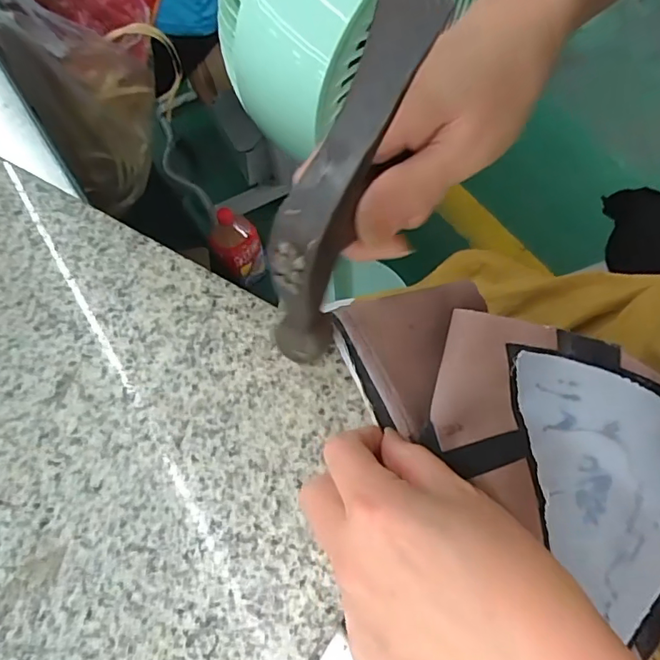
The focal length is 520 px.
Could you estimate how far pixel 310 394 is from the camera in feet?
0.869

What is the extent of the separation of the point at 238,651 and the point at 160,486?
3.17 inches

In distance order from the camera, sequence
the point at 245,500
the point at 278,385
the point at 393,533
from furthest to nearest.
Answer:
the point at 278,385 > the point at 245,500 > the point at 393,533

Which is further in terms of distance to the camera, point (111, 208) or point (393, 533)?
point (111, 208)

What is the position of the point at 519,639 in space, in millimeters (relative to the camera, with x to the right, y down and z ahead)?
(54, 88, 147)

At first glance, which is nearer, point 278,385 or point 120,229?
point 278,385

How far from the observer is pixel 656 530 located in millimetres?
248

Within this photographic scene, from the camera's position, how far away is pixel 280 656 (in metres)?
0.217

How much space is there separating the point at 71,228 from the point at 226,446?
17.2 centimetres

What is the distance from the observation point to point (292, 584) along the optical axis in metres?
0.229

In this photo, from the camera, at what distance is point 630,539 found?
9.70 inches

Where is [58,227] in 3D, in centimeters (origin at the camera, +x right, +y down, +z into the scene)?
(-16.7, -6.3, 31.9)

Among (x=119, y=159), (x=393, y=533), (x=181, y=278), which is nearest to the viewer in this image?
(x=393, y=533)

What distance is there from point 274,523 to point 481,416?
10.6 centimetres

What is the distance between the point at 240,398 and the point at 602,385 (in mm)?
173

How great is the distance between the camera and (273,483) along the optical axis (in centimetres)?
24.8

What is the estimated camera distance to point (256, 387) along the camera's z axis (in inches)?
10.56

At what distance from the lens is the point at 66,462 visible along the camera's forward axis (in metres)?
0.256

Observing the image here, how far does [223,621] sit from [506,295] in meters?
0.346

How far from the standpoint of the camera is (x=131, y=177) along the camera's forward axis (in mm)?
733

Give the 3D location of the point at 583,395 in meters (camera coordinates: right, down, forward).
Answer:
(0.116, 0.030, 0.239)

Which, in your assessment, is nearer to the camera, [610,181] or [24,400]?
[24,400]

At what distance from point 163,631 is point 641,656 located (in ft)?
0.697
